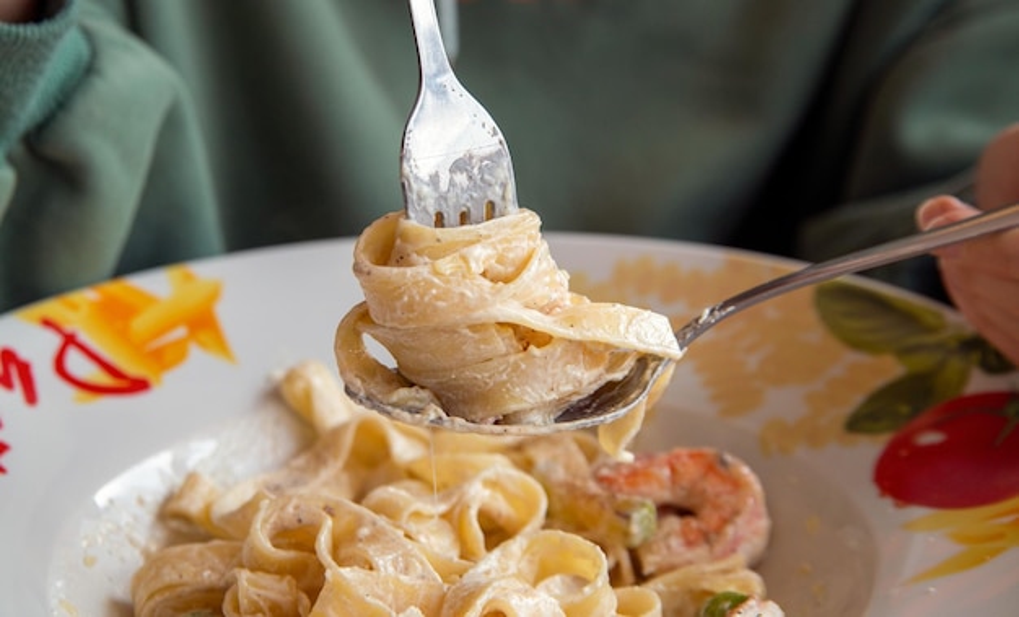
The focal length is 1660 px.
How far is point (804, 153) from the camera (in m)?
0.509
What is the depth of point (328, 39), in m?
0.447
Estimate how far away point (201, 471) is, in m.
0.362
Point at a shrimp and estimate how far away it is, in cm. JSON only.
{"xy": [694, 507], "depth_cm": 35.8}
